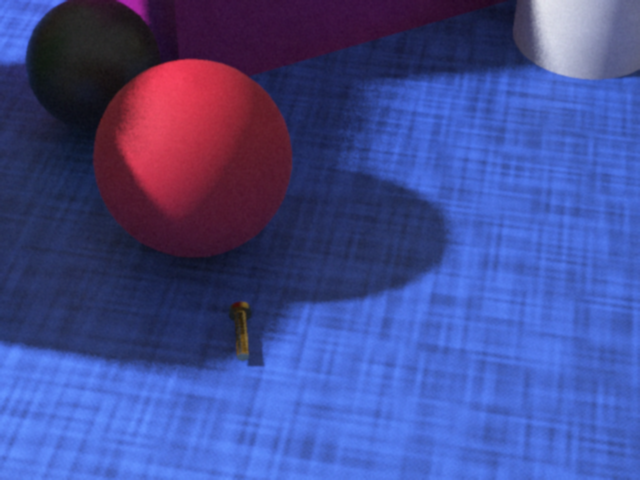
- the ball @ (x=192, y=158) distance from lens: 39.4cm
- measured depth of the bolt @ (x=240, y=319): 41.2cm
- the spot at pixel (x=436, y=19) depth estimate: 54.7cm
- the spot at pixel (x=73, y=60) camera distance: 45.5cm
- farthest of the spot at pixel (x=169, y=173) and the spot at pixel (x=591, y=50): the spot at pixel (x=591, y=50)
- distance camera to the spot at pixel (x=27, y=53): 46.8cm
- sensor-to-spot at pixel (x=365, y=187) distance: 46.9cm
